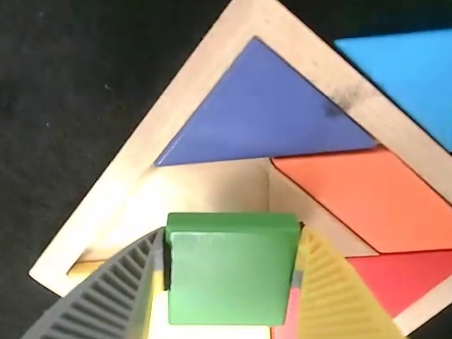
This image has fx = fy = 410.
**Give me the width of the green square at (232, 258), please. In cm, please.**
Approximately 3.4 centimeters.

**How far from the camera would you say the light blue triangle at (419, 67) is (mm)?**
Roughly 115 millimeters from the viewpoint.

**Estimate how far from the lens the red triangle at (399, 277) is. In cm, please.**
It's roughly 14.1 centimeters from the lens.

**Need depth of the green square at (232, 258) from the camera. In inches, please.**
Approximately 4.5 inches.

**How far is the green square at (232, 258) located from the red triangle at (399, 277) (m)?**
That's roughly 0.066 meters.

